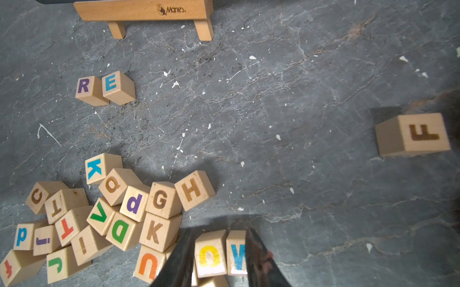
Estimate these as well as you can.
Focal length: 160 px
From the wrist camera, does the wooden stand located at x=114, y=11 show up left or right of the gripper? left
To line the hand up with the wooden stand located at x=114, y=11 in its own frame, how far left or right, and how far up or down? 14.2 cm to the left; 13.9 cm up
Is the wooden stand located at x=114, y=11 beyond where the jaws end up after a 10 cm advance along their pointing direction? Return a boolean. true
